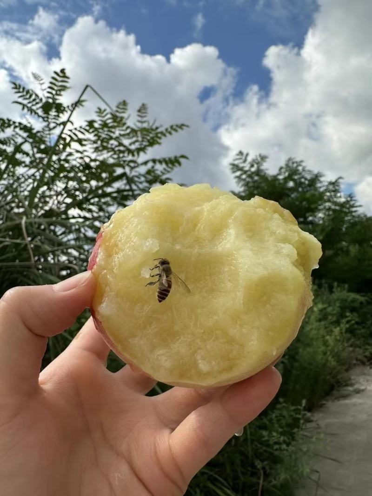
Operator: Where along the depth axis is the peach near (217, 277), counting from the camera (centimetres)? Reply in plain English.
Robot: The camera is 20.4cm from the peach near (217, 277).
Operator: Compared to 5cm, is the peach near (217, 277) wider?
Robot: yes
